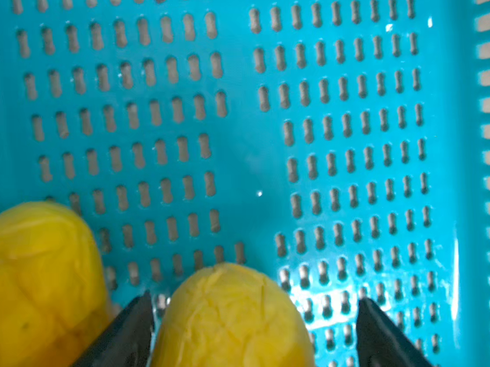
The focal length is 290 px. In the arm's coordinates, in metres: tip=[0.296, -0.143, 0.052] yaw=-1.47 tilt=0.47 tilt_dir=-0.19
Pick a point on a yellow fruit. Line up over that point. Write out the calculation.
Yellow fruit: at (233, 352)
Going straight down, the gripper lands at: (251, 317)
Offset right in the image ≈ -0.007 m
Offset up in the image ≈ 0.001 m
Image right, in the arm's axes = (cos(yaw), sin(yaw)) = (cos(-1.47), sin(-1.47)) = (0.101, -0.995)
Image up, in the arm's axes = (-sin(yaw), cos(yaw)) = (0.995, 0.101)
Move = offset right · image right + offset up · image up = -0.007 · (0.101, -0.995) + 0.001 · (0.995, 0.101) = (0.000, 0.007) m
Goal = tip + move = (0.296, -0.143) + (0.000, 0.007) = (0.296, -0.136) m
Length of the move = √(0.000² + 0.007²) = 0.007 m
Lined up before the move (within 0.02 m)? 0.007 < 0.02, so yes
